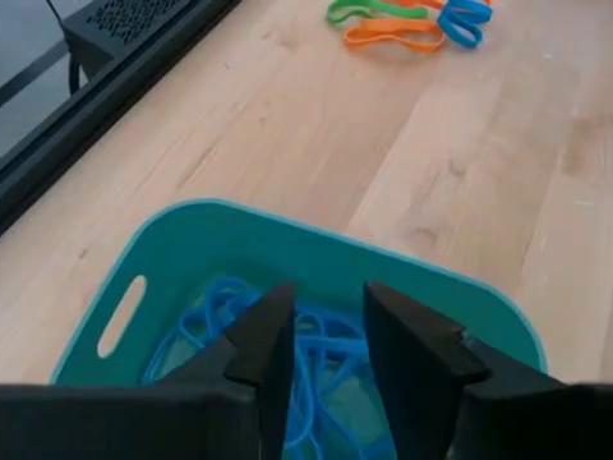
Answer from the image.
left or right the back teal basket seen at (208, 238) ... left
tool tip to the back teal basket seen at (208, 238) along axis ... 70 millimeters
